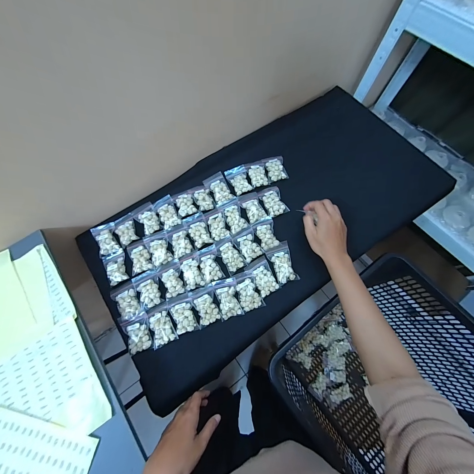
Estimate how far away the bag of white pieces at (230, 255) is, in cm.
43.4
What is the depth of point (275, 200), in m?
0.465
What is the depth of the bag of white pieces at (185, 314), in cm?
39.8
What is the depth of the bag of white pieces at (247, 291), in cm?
40.8
